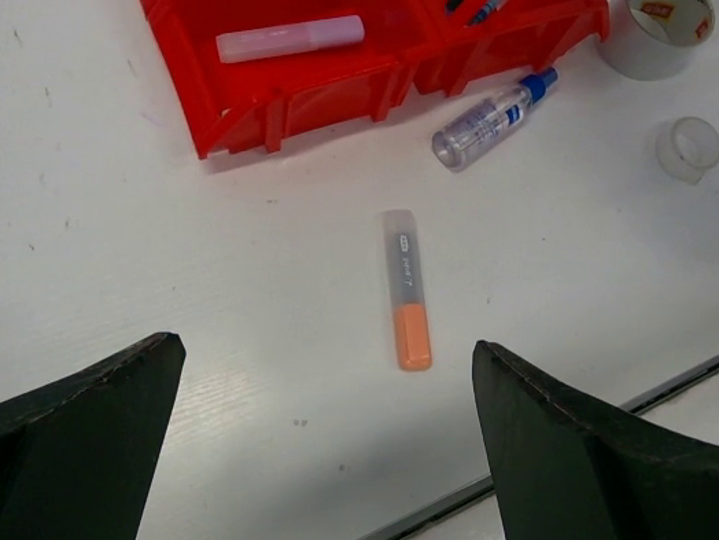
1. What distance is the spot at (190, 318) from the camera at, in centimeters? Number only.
36.4
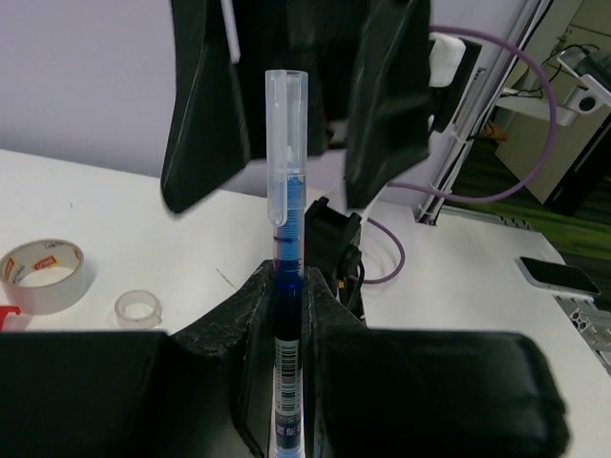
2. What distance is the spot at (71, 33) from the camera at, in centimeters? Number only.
58.9
